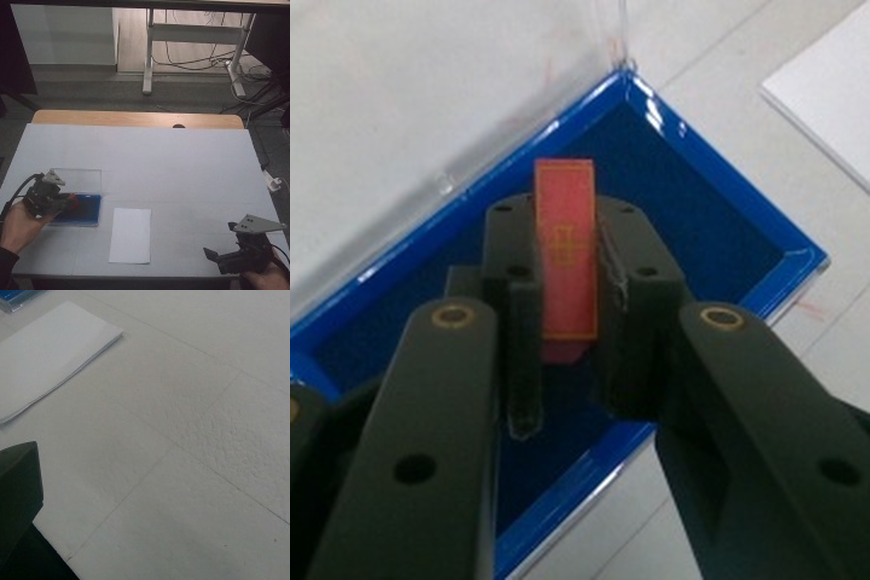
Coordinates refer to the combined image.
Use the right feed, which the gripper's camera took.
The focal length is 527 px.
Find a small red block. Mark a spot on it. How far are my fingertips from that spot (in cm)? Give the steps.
Where the fingertips would meet: pixel (545, 267), depth ≈ 10.8 cm
Small red block: pixel (566, 257), depth ≈ 10.5 cm
Forward = object depth − fingertip depth = 10.5 − 10.8 = -0.3 cm
Right of the fingertips ≈ 0.4 cm
Down from the fingertips ≈ -0.2 cm
Total distance = √(forward² + right² + down²) = √((-0.3)² + 0.4² + (-0.2)²) = 0.5 cm
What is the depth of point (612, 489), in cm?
14.3
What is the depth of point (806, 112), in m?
0.175
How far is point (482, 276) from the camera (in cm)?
8.8
